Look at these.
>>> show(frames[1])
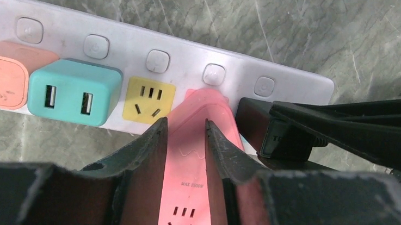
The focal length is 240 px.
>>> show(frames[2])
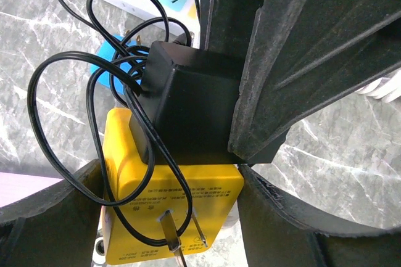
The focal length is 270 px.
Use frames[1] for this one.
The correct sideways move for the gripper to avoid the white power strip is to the right.
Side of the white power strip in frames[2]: left.
